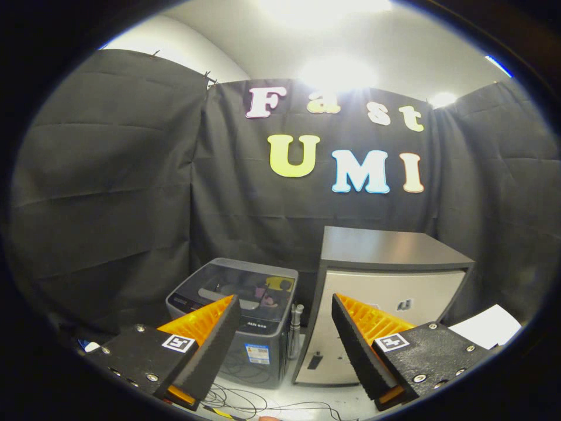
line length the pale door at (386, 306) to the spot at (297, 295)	88.0 centimeters
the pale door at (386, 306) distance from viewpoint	31.2 centimeters
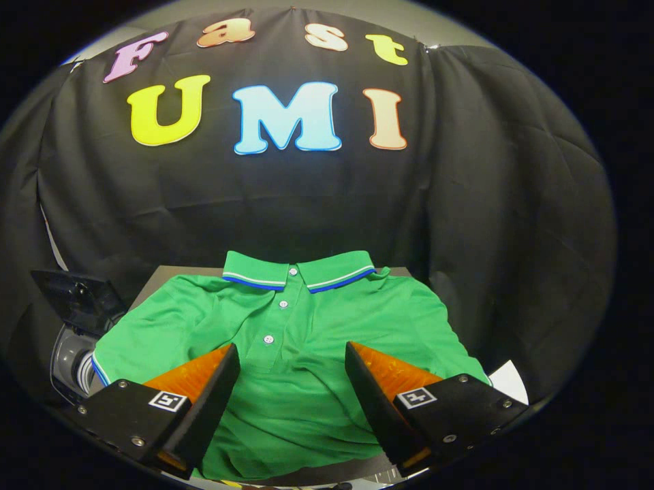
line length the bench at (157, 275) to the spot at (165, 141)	61.8 centimeters
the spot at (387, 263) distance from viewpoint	97.0 centimeters
